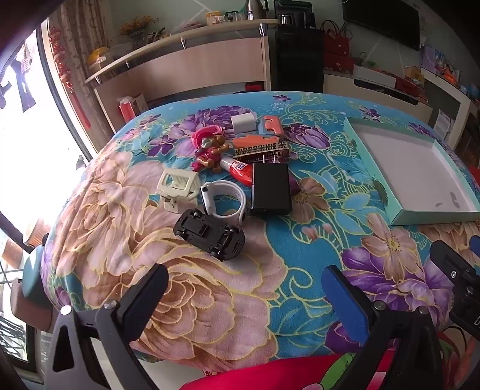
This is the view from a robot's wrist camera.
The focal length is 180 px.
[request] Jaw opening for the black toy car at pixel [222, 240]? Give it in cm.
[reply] 3.4
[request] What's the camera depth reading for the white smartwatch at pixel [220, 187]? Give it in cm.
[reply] 21.7
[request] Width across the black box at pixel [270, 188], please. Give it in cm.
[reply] 3.8
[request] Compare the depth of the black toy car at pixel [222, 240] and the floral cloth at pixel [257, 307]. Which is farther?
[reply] black toy car
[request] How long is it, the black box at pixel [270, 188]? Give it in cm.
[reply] 5.4
